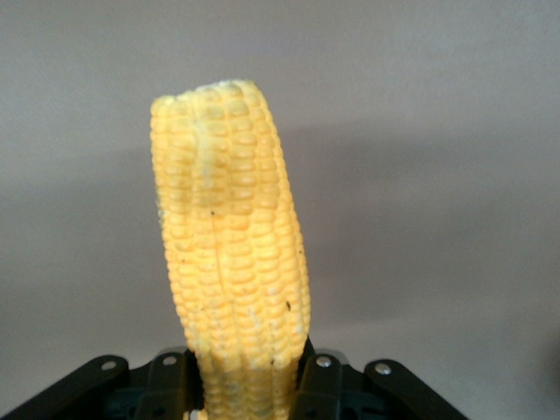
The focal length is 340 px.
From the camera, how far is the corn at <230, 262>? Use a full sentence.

The corn at <230, 262> lies at roughly 102 millimetres from the camera.

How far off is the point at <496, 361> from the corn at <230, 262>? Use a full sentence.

The vector from the corn at <230, 262> to the point at <496, 361> has a length of 321 millimetres.

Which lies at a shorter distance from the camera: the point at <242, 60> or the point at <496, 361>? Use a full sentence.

Between the point at <242, 60> and the point at <496, 361>, the one more in the foreground is the point at <242, 60>.

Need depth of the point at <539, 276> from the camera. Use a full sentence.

Measured from the camera, the point at <539, 276> is 288 millimetres away.

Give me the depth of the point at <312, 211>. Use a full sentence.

The range from the camera to the point at <312, 211> is 255 millimetres.

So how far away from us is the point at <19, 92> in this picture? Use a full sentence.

Along the camera's viewing axis, the point at <19, 92> is 218 millimetres out.

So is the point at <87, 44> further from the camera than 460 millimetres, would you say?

Nope.

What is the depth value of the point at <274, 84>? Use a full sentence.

Along the camera's viewing axis, the point at <274, 84> is 230 millimetres out.

